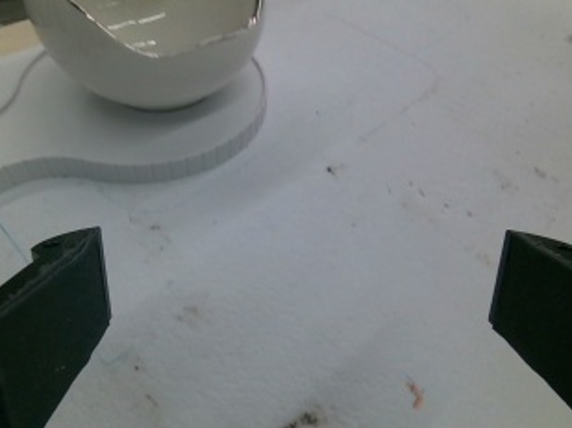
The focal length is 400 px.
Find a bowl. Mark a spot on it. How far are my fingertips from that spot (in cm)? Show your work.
Where the fingertips would meet: pixel (293, 248), depth ~ 11.4 cm
Bowl: pixel (143, 36), depth ~ 28.2 cm
Ahead = object depth - fingertip depth = 28.2 - 11.4 = 16.8 cm
Right of the fingertips ~ -9.1 cm
Down from the fingertips ~ -13.9 cm
Total distance = sqrt(ahead**2 + right**2 + down**2) = sqrt(16.8**2 + (-9.1)**2 + (-13.9)**2) = 23.6 cm
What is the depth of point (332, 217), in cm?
23.6
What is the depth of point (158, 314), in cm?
19.2
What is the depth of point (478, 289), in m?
0.212
